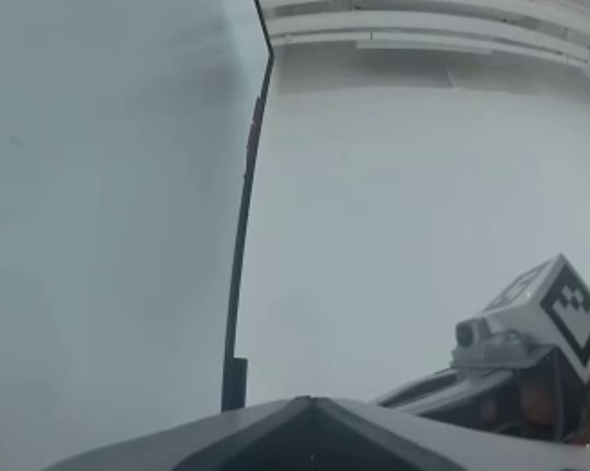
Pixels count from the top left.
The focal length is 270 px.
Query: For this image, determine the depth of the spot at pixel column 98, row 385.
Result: 131 millimetres.
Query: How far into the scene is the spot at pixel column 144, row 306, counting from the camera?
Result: 183 millimetres.
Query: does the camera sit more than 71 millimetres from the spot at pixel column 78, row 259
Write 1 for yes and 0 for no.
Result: 1
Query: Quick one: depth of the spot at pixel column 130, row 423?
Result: 147 millimetres.
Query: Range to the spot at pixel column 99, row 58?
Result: 140 millimetres.
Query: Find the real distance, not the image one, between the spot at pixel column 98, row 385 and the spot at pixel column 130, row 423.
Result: 43 millimetres.
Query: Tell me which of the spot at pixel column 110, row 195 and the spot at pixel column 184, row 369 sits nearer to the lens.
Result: The spot at pixel column 110, row 195.
